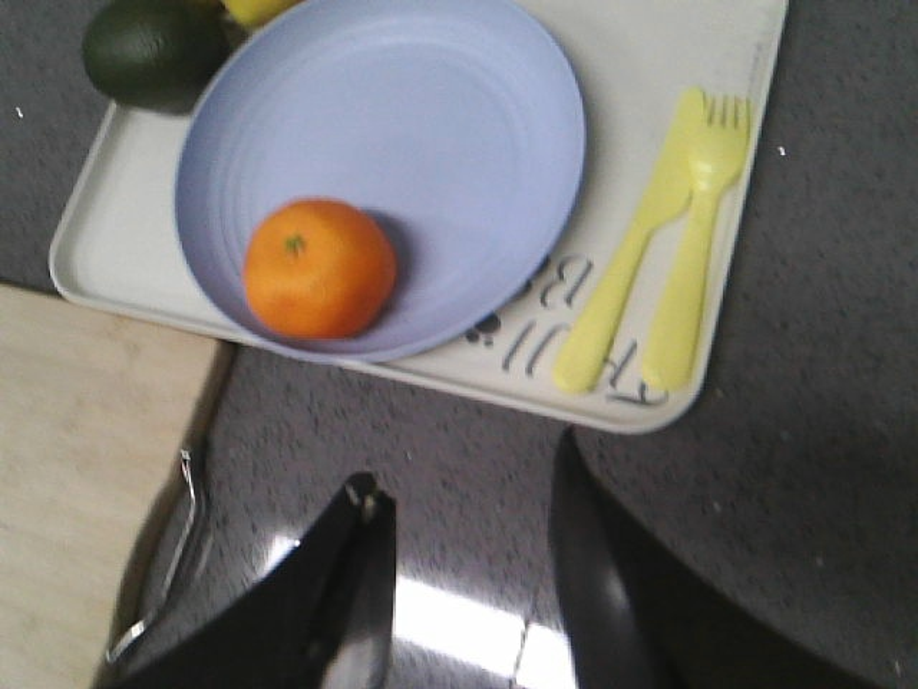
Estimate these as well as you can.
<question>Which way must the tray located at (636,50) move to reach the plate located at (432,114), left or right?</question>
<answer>left</answer>
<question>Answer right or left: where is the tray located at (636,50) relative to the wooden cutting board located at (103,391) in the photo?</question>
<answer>right</answer>
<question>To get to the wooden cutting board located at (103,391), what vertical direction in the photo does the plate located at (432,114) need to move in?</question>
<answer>down</answer>
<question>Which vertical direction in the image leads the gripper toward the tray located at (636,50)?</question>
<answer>up</answer>
